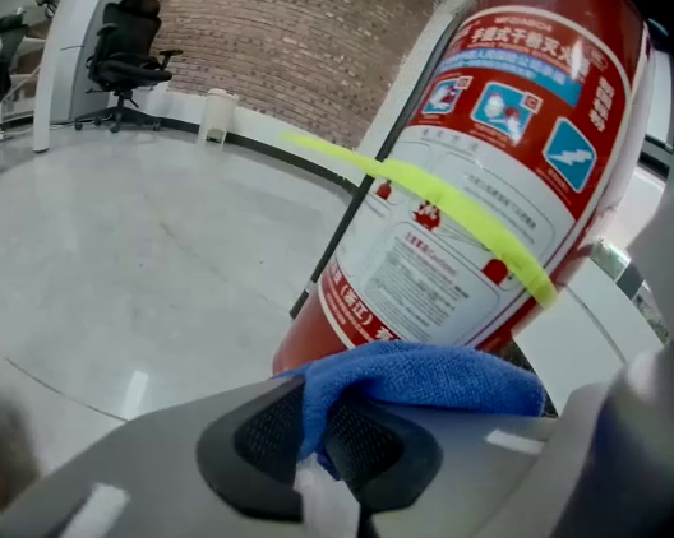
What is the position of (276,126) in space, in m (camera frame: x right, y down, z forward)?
(-0.508, -1.313, 1.497)

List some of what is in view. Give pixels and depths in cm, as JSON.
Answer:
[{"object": "blue cloth", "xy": [426, 375], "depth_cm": 6.8}]

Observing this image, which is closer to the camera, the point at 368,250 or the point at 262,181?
the point at 368,250

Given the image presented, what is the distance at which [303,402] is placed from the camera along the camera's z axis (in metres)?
0.081

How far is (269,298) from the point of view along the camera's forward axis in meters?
0.251

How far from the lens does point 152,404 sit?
0.090 meters

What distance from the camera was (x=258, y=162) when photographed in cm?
108.1

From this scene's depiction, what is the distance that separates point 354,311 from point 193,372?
6.22 inches

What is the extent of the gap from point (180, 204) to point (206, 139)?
4.461ft

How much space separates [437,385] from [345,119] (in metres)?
2.131

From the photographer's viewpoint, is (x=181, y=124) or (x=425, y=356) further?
(x=181, y=124)

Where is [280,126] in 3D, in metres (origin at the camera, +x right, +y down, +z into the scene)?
(-0.475, -1.314, 1.505)

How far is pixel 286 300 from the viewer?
0.264 m

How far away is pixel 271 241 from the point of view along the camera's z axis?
1.217ft

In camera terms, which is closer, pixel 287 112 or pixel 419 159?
pixel 419 159

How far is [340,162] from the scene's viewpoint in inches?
71.21

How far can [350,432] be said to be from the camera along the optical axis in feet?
0.230

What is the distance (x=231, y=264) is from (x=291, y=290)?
10.0 centimetres
